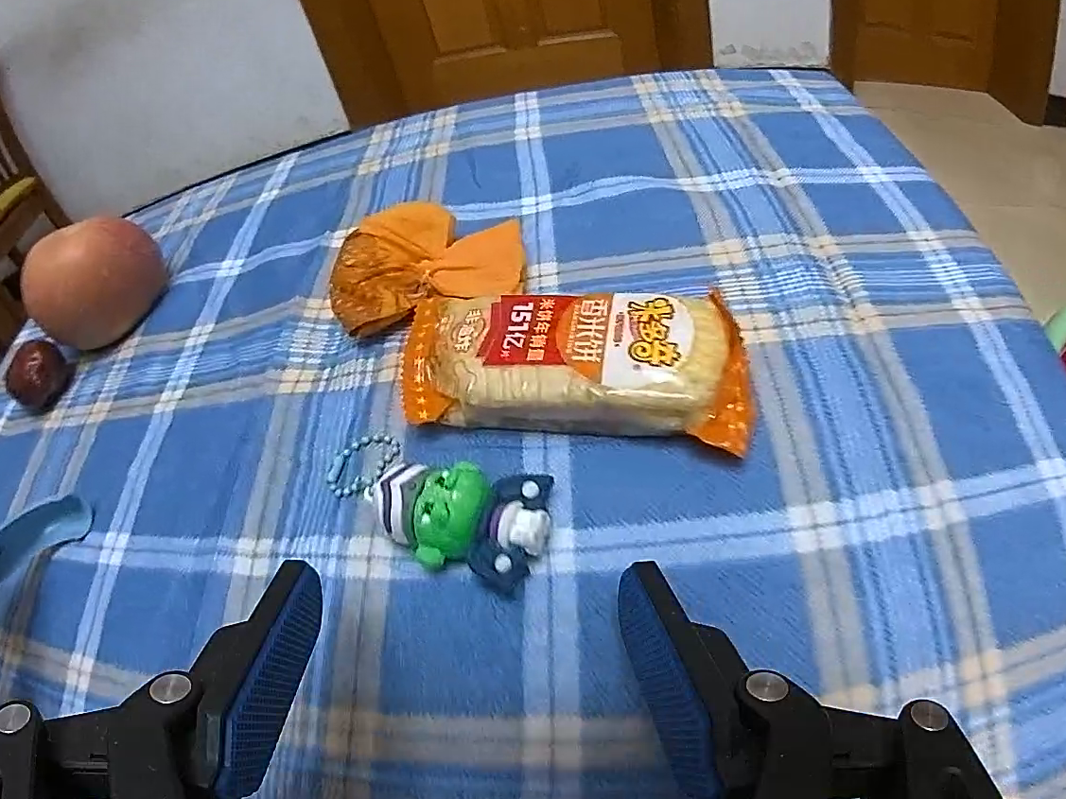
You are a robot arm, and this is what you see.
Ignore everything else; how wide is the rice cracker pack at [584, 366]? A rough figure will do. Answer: Around 4 cm.
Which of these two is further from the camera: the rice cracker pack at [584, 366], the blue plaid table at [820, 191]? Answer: The blue plaid table.
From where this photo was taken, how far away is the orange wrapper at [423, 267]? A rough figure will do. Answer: Around 19 cm.
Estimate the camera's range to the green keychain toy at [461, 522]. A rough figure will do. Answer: Around 13 cm.
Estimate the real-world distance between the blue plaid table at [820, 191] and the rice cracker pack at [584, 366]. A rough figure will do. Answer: Around 14 cm.
